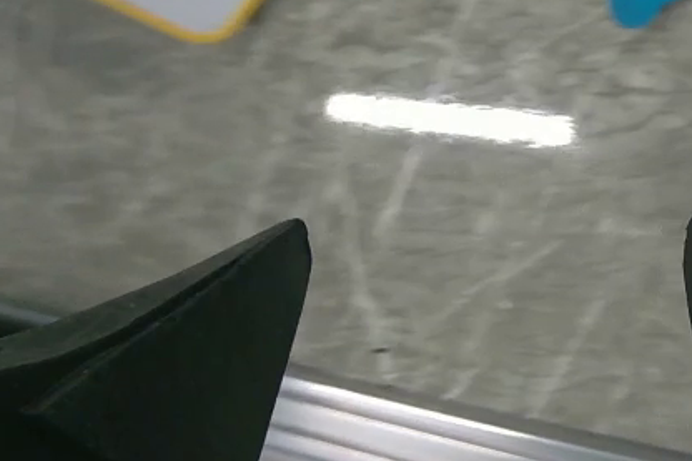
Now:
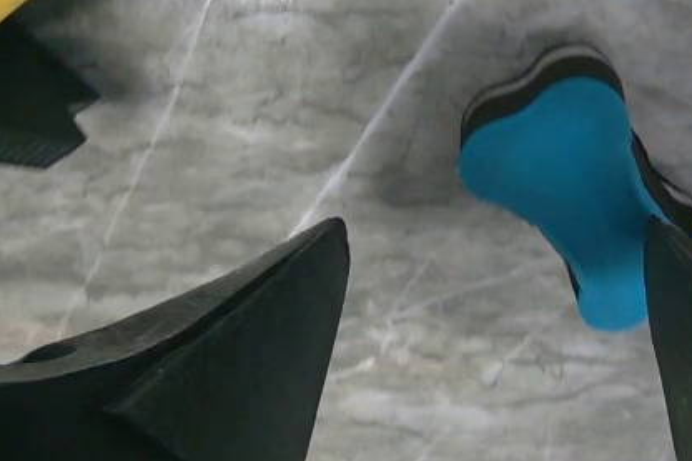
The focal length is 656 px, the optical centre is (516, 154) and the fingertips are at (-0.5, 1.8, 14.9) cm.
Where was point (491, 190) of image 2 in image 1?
out of view
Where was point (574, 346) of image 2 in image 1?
[634, 80]
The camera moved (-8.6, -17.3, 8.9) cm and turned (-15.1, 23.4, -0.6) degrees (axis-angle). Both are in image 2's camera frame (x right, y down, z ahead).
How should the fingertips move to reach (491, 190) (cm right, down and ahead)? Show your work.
Match in image 1: out of view, so can't triangulate
Depth by eye ≈ 14.0 cm
Right of the camera = (x − centre x) × depth ÷ focal length = (491 − 516) × 14.0 ÷ 656 = -0.5 cm
Down from the camera = (y − centre y) × depth ÷ focal length = (190 − 154) × 14.0 ÷ 656 = 0.8 cm
Offset = (right, down, depth) − fingertips = (-0.5, 0.8, 14.0) − (-0.5, 1.8, 14.9) = (0.0, -1.0, -0.9) cm
Would closing now pinch that exact spot? maybe
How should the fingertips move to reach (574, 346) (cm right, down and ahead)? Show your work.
Match in image 1: (634, 80)
Lens distortion: small
Corrected for the turn = (634, 80) rotated by (15.1, -23.4, 0.6) degrees = (361, -109)
Disparity in y = -109 − 346 = -455 px
Pixels from centre = -109 − 154 = -263 px
Depth = (focal length × move down − pixels from centre × move ahead) ÷ disparity = (656 × (-17.3) − (-263) × 8.9) ÷ (-455) = (-11348.8 − (-2340.7)) ÷ (-455) = -9008.1 ÷ (-455) = 19.8 cm
Right of the camera = (x − centre x) × depth ÷ focal length = (574 − 516) × 19.8 ÷ 656 = 1.8 cm
Down from the camera = (y − centre y) × depth ÷ focal length = (346 − 154) × 19.8 ÷ 656 = 5.8 cm
Offset = (right, down, depth) − fingertips = (1.8, 5.8, 19.8) − (-0.5, 1.8, 14.9) = (2.3, 4.0, 4.9) cm
Would closing now pinch that exact spot? no
